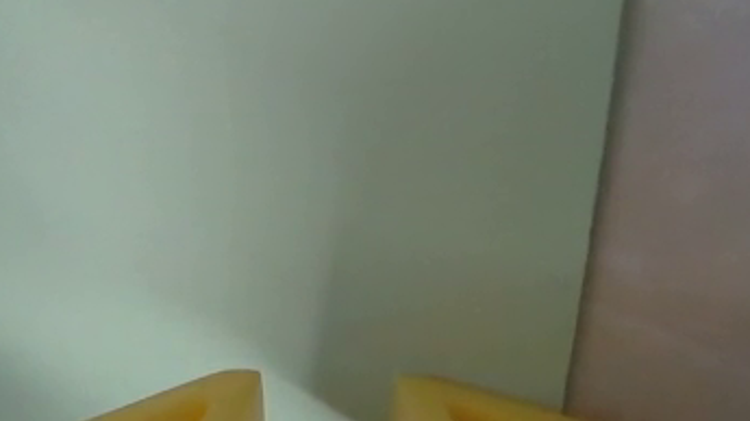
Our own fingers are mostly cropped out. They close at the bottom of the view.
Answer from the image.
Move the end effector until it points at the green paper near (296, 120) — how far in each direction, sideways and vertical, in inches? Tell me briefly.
I'd say 0.2 inches to the left and 1.1 inches up.
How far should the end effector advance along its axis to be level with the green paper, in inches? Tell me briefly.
About 0.5 inches.
